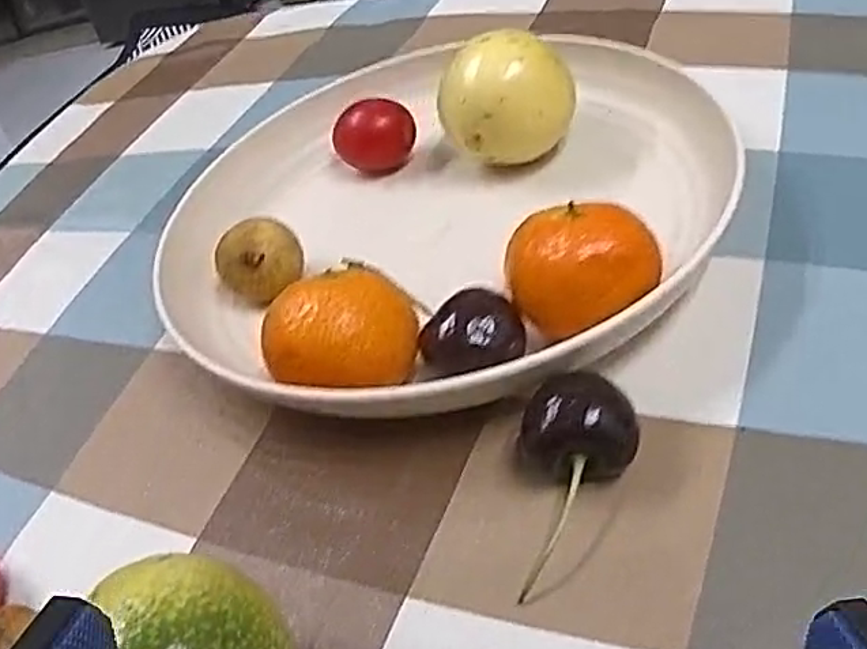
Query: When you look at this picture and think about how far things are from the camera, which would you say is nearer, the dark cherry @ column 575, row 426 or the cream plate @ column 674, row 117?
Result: the dark cherry
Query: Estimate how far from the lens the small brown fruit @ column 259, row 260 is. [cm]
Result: 29.4 cm
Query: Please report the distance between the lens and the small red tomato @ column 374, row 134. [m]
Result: 0.342 m
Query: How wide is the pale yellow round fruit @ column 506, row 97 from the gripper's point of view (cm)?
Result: 5.5 cm
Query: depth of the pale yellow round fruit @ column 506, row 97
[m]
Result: 0.311 m
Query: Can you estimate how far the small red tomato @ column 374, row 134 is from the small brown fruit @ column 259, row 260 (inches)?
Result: 3.4 in
